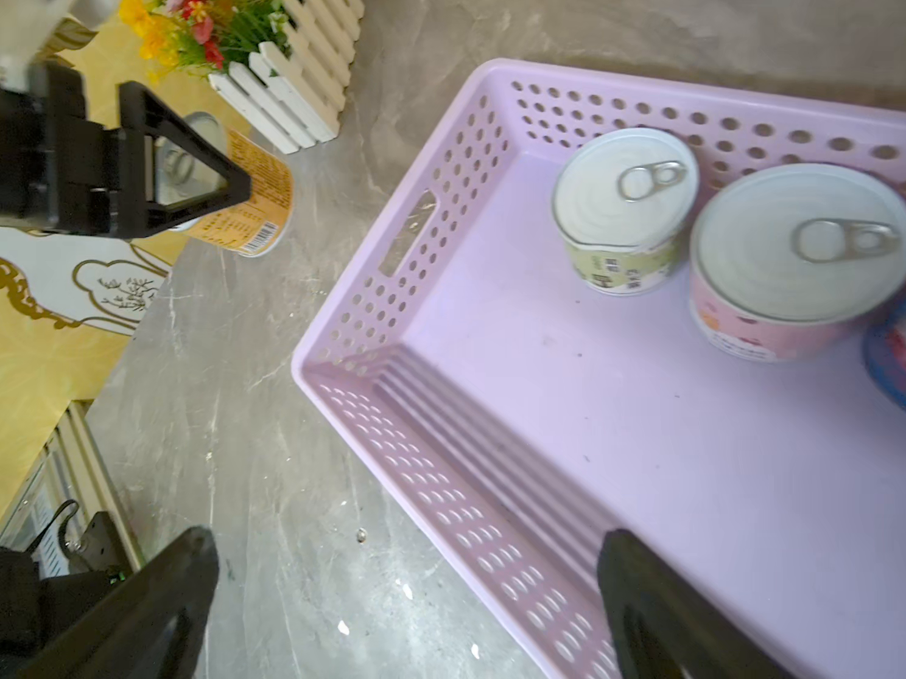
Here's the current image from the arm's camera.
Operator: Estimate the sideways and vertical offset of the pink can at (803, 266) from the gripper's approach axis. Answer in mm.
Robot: right: 181 millimeters and up: 23 millimeters
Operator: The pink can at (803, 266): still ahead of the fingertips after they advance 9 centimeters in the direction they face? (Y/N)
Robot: Y
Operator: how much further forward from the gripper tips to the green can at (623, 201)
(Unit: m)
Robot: 0.18 meters
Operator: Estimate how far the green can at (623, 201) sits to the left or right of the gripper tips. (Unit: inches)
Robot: right: 5 inches
